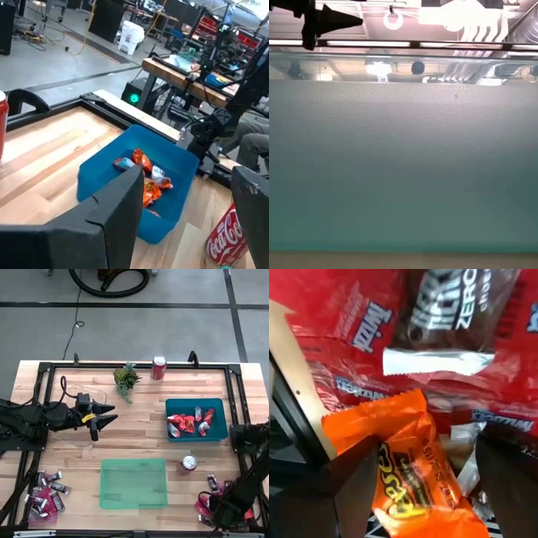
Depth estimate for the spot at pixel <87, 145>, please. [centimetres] 59.0
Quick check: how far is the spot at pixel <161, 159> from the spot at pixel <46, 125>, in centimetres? 28.8
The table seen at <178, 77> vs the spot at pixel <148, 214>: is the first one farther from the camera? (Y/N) Y.
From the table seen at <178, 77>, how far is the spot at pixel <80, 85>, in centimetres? 180.5
